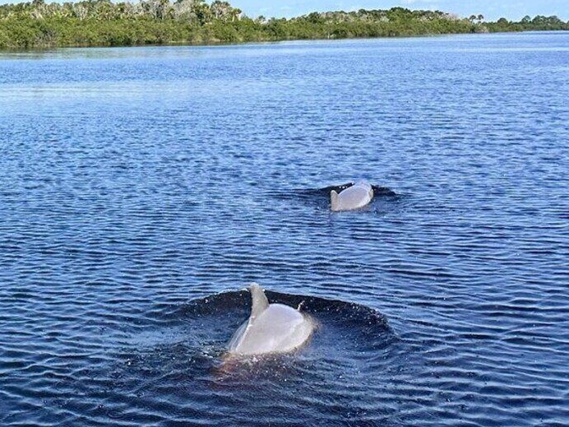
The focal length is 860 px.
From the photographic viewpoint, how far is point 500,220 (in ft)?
105

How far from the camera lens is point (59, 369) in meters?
19.9

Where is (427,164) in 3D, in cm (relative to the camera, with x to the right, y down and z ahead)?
(721, -245, 4345)

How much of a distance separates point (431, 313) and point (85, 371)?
9.06 m

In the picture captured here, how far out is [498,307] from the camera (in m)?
23.2

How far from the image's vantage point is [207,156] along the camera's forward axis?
48.2 metres

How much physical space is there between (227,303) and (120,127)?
39.7 meters

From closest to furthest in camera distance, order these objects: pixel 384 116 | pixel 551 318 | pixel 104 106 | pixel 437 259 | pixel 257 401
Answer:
pixel 257 401 < pixel 551 318 < pixel 437 259 < pixel 384 116 < pixel 104 106

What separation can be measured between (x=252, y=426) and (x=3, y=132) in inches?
1868

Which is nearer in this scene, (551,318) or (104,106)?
(551,318)

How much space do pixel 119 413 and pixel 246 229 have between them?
48.3 ft

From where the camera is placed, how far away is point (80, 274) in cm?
2698

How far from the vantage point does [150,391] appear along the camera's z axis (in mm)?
18601

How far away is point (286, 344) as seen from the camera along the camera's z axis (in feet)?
66.8

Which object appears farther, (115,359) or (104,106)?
(104,106)

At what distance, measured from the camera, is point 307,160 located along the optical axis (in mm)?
46406

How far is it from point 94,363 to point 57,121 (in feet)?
159

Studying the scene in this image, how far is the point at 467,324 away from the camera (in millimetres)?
22033

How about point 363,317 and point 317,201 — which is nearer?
point 363,317

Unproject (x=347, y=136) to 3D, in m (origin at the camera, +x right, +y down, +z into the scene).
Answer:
(4.03, -4.95, 55.13)

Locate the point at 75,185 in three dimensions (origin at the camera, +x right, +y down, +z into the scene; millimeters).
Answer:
(-9807, -1311, 40543)

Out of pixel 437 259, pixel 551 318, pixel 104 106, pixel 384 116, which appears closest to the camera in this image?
pixel 551 318

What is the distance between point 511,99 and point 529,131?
833 inches
